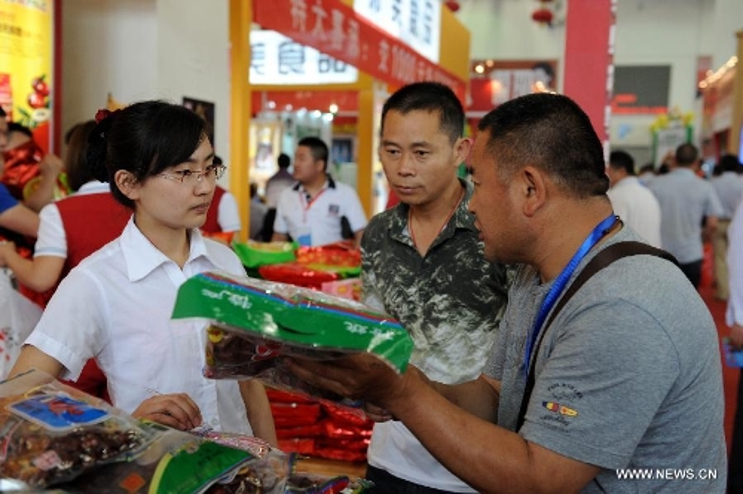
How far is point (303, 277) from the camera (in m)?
3.534
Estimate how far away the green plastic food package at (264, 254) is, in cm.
366.2
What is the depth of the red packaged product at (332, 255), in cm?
383.2
